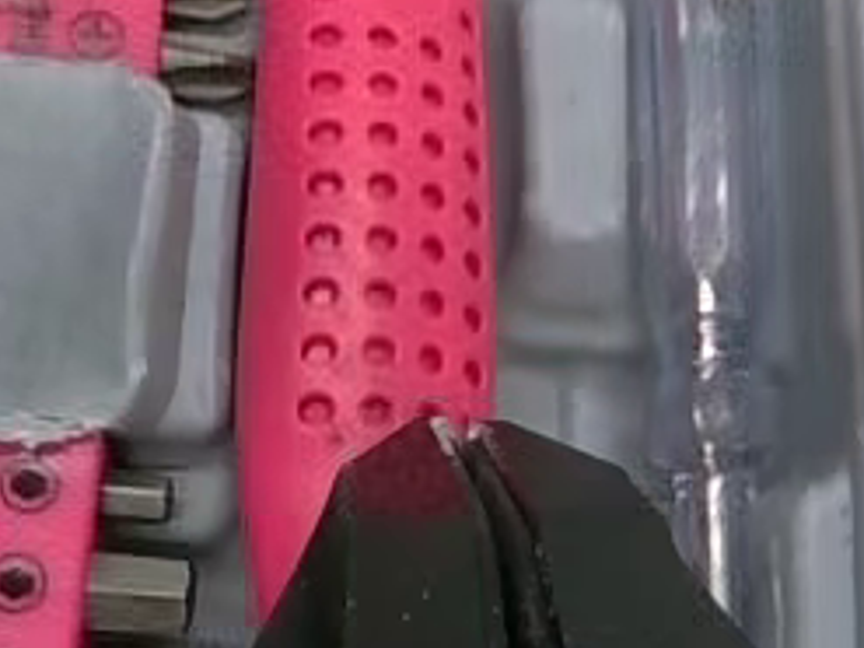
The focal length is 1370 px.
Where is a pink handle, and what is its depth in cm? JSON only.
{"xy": [376, 68], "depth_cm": 11.6}
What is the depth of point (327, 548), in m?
0.081
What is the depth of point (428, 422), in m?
0.101
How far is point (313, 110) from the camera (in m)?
0.115
